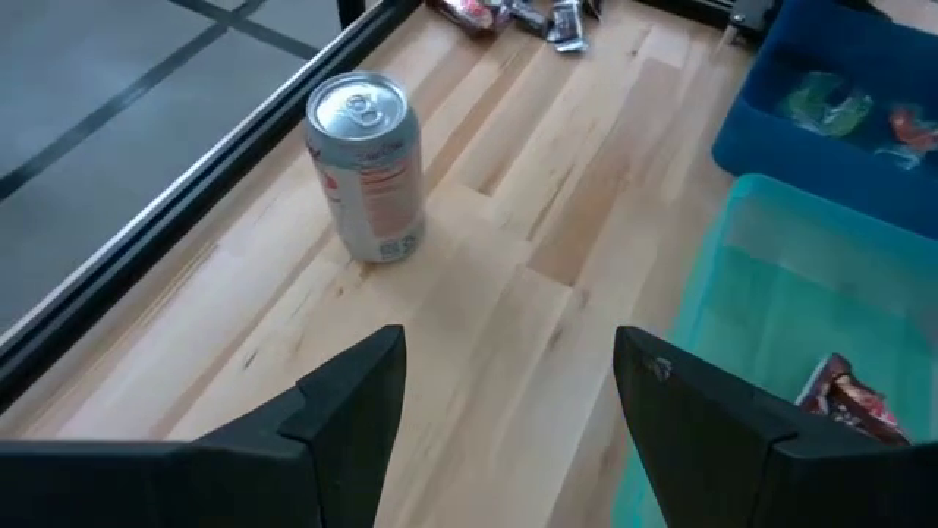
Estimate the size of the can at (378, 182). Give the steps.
True size ~ 12.6 cm
Endpoints: (343, 74), (403, 256)
Size in pixels = sqrt((403 - 343)**2 + (256 - 74)**2) = 192 px
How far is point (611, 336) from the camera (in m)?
0.33
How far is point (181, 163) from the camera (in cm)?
150.0
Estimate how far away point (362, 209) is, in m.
0.29
